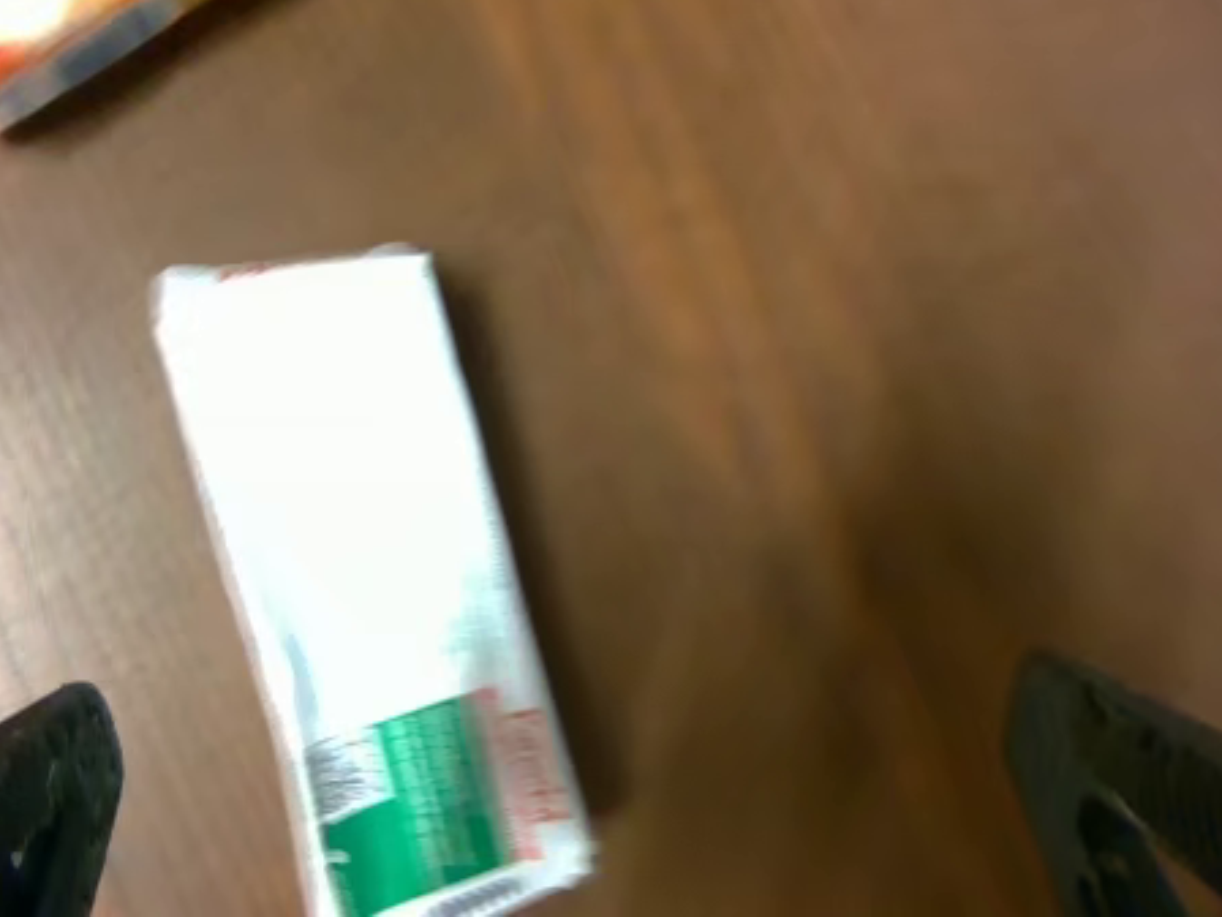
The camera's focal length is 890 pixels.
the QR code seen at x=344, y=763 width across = 1.3 centimeters
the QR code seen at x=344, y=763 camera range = 15.8 centimeters
